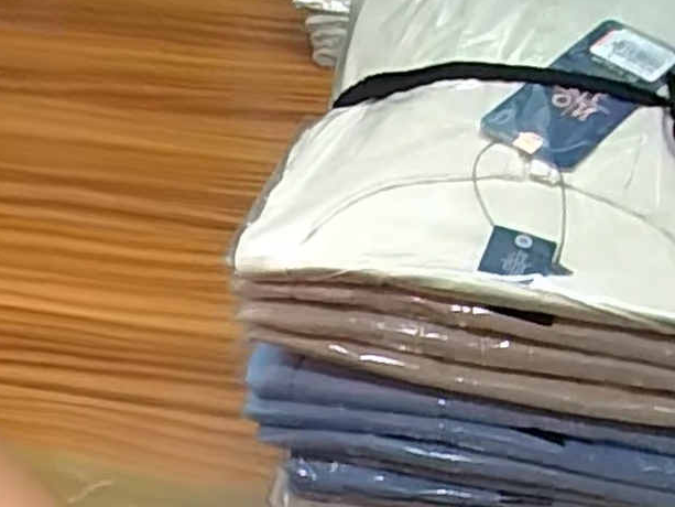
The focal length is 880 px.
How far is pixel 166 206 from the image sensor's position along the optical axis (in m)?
0.648

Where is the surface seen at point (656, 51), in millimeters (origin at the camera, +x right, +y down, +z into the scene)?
(153, -97, 416)

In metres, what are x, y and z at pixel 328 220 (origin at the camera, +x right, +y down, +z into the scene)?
(-0.003, -0.013, 0.351)

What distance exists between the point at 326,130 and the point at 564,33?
12.6 centimetres

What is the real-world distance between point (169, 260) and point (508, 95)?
0.969 ft

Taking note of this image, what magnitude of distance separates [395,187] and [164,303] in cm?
26.6

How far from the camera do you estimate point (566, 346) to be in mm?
331

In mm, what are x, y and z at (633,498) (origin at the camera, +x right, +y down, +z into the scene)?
(131, 108, 384)

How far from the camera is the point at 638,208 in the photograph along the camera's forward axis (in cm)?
33.9

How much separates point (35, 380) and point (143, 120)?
25.4 cm

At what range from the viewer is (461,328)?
1.113ft

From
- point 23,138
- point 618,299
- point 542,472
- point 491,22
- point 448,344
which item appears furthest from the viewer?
point 23,138

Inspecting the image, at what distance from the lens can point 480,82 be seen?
0.401 metres

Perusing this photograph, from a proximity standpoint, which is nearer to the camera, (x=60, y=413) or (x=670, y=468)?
(x=670, y=468)

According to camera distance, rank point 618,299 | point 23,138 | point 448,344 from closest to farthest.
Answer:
point 618,299 < point 448,344 < point 23,138

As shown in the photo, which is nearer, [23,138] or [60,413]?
[60,413]

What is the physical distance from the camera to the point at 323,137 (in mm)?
401

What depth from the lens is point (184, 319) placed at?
0.569 metres

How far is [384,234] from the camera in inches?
13.37

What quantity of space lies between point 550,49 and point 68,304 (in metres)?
0.348

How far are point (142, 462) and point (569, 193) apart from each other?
0.291 metres

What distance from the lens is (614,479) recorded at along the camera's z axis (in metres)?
0.378

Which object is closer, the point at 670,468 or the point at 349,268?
the point at 349,268
